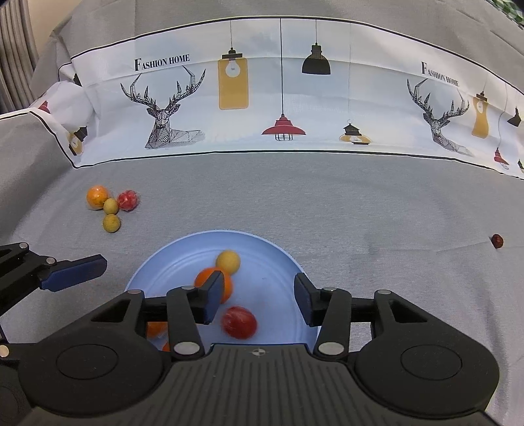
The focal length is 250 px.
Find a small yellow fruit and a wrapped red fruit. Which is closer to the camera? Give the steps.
Small yellow fruit: pixel (228, 261), depth ≈ 25.1 cm
Wrapped red fruit: pixel (128, 200), depth ≈ 32.2 cm
Depths: 25.1 < 32.2
Closer: small yellow fruit
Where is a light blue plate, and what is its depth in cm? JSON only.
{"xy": [163, 265], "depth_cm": 26.1}
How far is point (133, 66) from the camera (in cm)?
40.6
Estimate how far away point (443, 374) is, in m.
0.037
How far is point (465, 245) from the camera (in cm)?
26.0
